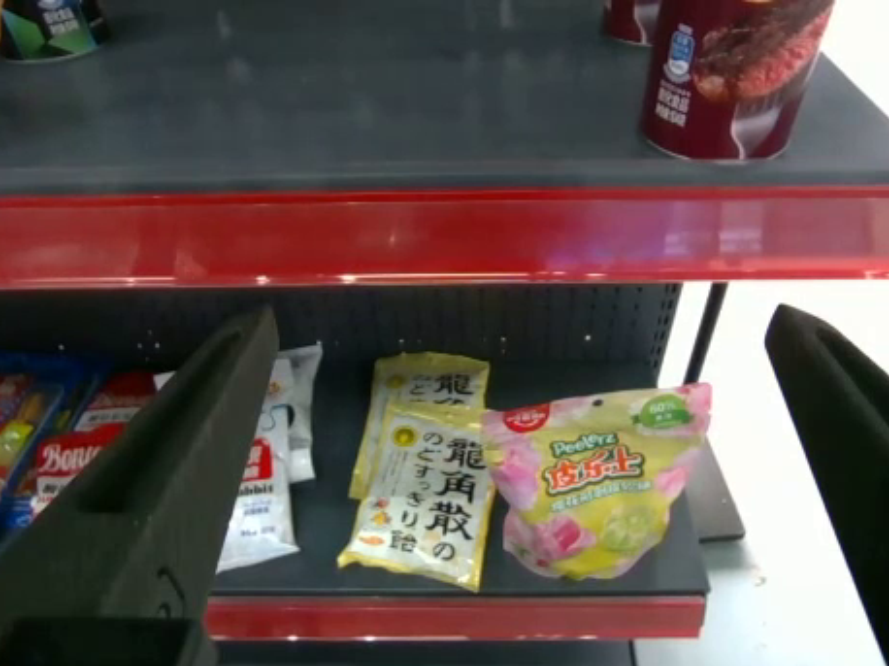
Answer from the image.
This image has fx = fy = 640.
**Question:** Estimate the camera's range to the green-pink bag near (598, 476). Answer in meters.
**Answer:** The camera is 0.522 meters from the green-pink bag near (598, 476).

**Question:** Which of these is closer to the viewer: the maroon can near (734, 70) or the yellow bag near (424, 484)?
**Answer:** The maroon can is nearer.

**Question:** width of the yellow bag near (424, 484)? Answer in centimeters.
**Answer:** That'd be about 11.6 centimeters.

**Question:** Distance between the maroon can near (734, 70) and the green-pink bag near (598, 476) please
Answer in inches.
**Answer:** It comes to 13.6 inches.

